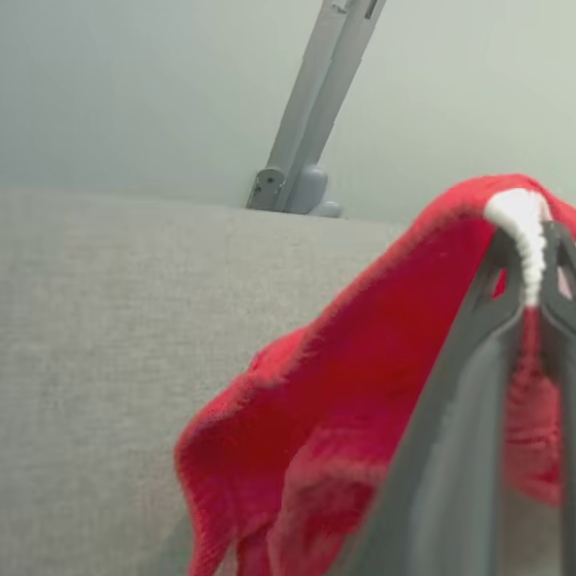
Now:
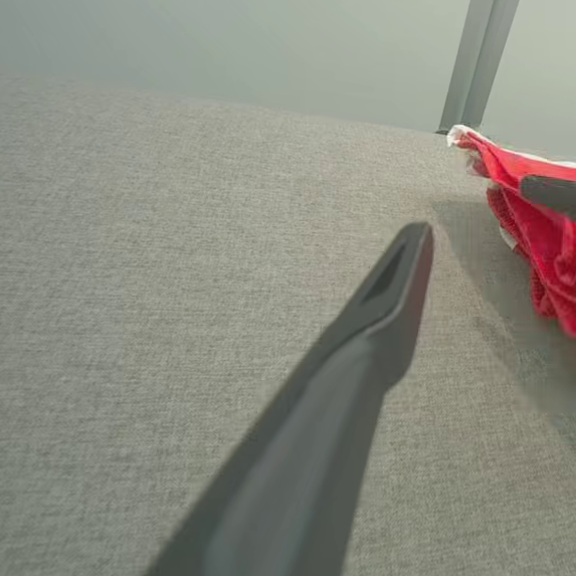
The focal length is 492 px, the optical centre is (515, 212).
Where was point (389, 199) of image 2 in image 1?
[190, 366]
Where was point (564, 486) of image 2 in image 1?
out of view
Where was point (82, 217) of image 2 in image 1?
out of view
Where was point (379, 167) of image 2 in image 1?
[178, 306]
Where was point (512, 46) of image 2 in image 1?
[360, 83]
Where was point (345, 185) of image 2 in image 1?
[126, 352]
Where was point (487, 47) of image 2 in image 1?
[331, 82]
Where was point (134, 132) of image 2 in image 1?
out of view
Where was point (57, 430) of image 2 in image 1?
out of view
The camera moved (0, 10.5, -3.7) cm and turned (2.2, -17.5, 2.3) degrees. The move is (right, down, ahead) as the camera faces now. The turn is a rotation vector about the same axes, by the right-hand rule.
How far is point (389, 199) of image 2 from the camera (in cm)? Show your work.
In image 1: (190, 366)
Lens distortion: too large to triangulate
Estimated depth ≈ 32.3 cm
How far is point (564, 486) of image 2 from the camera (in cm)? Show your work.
In image 1: out of view, so can't triangulate
Estimated depth ≈ 20.2 cm
